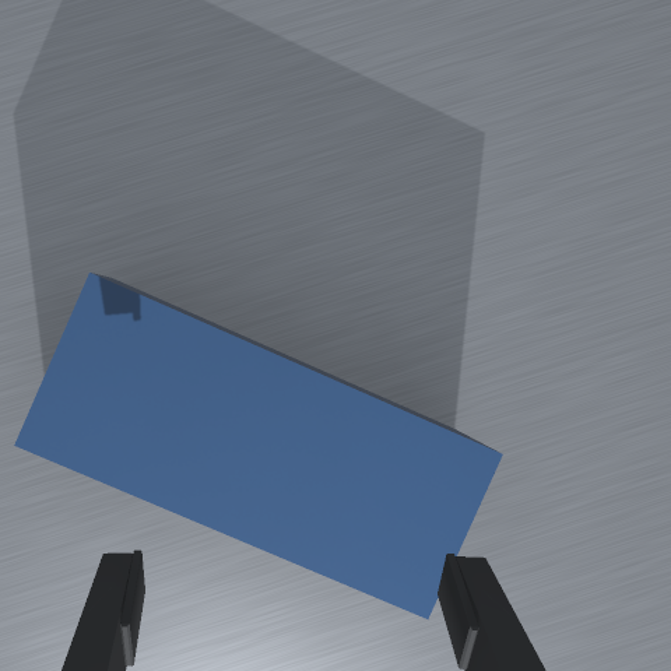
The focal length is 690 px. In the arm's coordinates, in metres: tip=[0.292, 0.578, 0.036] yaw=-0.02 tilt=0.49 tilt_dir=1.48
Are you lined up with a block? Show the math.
Block: at (257, 445)
Where the gripper would land: (281, 531)
Gap right in the image ≈ -0.005 m
Gap up in the image ≈ 0.019 m
Image right, in the arm's axes = (cos(yaw), sin(yaw)) = (cos(-0.02), sin(-0.02)) = (1.000, -0.020)
Image up, in the arm's axes = (-sin(yaw), cos(yaw)) = (0.020, 1.000)
Move = gap right × image right + gap up × image up = -0.005 × (1.000, -0.020) + 0.019 × (0.020, 1.000) = (-0.005, 0.019) m
Goal = tip + move = (0.292, 0.578) + (-0.005, 0.019) = (0.287, 0.597) m
Length of the move = √((-0.005)² + 0.019²) = 0.01965 m
Lined up (within 0.02 m)? 0.01965 < 0.02, so yes
